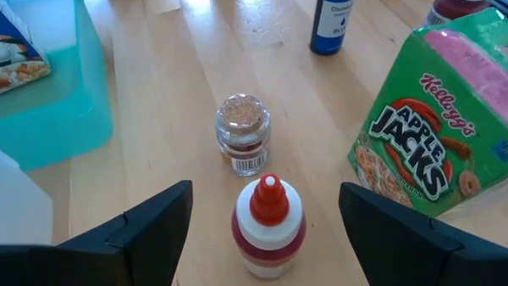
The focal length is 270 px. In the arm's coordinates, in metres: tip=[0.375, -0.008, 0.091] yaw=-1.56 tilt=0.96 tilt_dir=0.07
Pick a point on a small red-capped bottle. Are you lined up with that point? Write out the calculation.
Small red-capped bottle: at (267, 217)
Going straight down, the gripper lands at: (264, 193)
Gap right in the picture ≈ 0.000 m
Gap up in the picture ≈ -0.011 m
Picture right, in the arm's axes = (cos(yaw), sin(yaw)) = (cos(-1.56), sin(-1.56)) = (0.011, -1.000)
Picture up, in the arm's axes = (-sin(yaw), cos(yaw)) = (1.000, 0.011)
Move = gap right × picture right + gap up × picture up = 0.000 × (0.011, -1.000) + (-0.011) × (1.000, 0.011) = (-0.011, 0.000) m
Goal = tip + move = (0.375, -0.008) + (-0.011, 0.000) = (0.364, -0.008) m
Length of the move = √((-0.011)² + 0.000²) = 0.011 m
Lined up (within 0.02 m)? 0.011 < 0.02, so yes
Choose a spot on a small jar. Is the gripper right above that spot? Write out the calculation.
Small jar: at (243, 116)
Going straight down, the gripper lands at: (264, 193)
Gap right in the picture ≈ -0.011 m
Gap up in the picture ≈ 0.072 m
Picture right, in the arm's axes = (cos(yaw), sin(yaw)) = (cos(-1.56), sin(-1.56)) = (0.011, -1.000)
Picture up, in the arm's axes = (-sin(yaw), cos(yaw)) = (1.000, 0.011)
Move = gap right × picture right + gap up × picture up = -0.011 × (0.011, -1.000) + 0.072 × (1.000, 0.011) = (0.072, 0.012) m
Goal = tip + move = (0.375, -0.008) + (0.072, 0.012) = (0.447, 0.004) m
Length of the move = √(0.072² + 0.012²) = 0.073 m
Lined up (within 0.02 m)? 0.073 ≥ 0.02, so no
